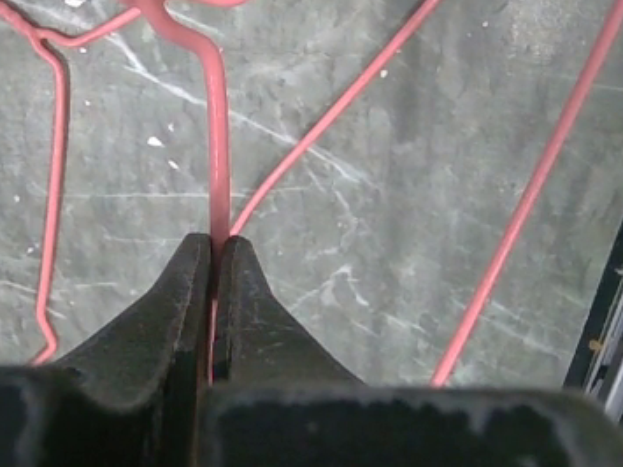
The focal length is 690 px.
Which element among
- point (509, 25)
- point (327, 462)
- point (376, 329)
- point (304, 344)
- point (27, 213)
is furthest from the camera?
point (376, 329)

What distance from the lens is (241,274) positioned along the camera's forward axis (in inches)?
4.95

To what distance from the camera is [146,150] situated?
0.971ft

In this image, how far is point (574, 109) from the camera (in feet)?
0.965

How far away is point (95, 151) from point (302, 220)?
0.098 m

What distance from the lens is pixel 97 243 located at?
1.039ft

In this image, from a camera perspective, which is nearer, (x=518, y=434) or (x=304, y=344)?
(x=518, y=434)

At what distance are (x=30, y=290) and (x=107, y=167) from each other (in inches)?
3.09

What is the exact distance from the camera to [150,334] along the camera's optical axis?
9.6 centimetres

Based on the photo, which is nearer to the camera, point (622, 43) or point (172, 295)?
point (172, 295)

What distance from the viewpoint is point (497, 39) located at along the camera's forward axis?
0.917ft

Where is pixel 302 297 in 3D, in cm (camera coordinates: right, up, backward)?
(-0.5, -3.0, -33.3)

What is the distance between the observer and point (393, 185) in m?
0.307

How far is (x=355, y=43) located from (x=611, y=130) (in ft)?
0.381

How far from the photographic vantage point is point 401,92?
11.34 inches

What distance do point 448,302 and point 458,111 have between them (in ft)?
0.310

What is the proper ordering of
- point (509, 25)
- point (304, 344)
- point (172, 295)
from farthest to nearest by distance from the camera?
1. point (509, 25)
2. point (172, 295)
3. point (304, 344)

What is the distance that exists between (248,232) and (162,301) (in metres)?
0.205

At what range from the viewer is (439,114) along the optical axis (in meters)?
0.293

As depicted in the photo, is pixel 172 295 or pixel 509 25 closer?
pixel 172 295

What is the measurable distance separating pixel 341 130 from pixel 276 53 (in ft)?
0.143

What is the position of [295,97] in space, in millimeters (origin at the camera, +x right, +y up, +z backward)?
(-7, 57, -287)

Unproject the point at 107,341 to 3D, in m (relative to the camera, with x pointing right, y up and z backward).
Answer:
(-0.028, -0.015, -0.092)
